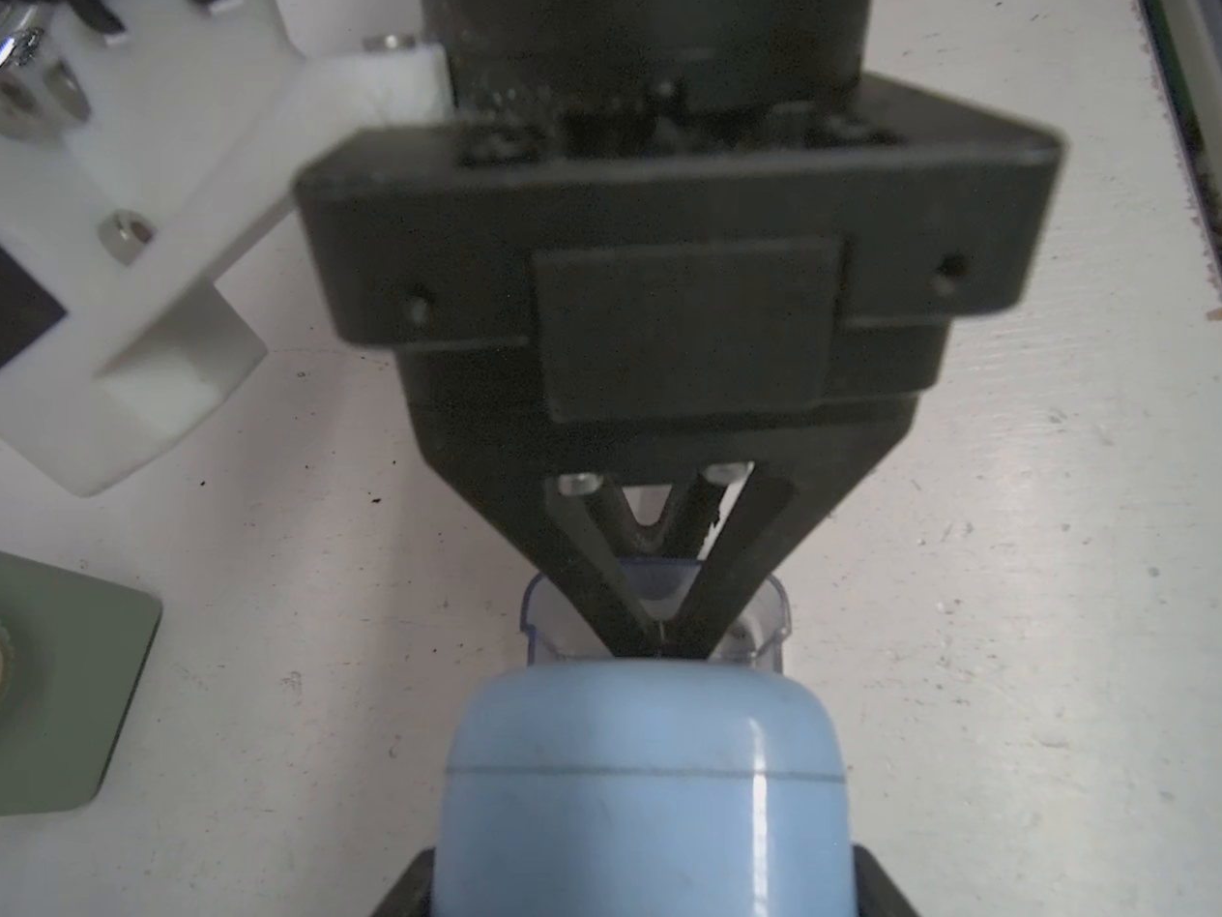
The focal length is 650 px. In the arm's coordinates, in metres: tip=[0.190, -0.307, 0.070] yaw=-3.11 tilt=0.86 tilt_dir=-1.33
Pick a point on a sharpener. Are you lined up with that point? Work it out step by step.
Sharpener: at (639, 807)
Spot straight below the gripper: (608, 861)
Offset right in the image ≈ 0.010 m
Offset up in the image ≈ 0.009 m
Image right, in the arm's axes = (cos(yaw), sin(yaw)) = (cos(-3.11), sin(-3.11)) = (-1.000, -0.032)
Image up, in the arm's axes = (-sin(yaw), cos(yaw)) = (0.032, -1.000)
Move = offset right * image right + offset up * image up = 0.010 * (-1.000, -0.032) + 0.009 * (0.032, -1.000) = (-0.010, -0.009) m
Goal = tip + move = (0.190, -0.307) + (-0.010, -0.009) = (0.180, -0.316) m
Length of the move = sqrt((-0.010)^2 + (-0.009)^2) = 0.013 m
Lined up (within 0.02 m)? 0.013 < 0.02, so yes
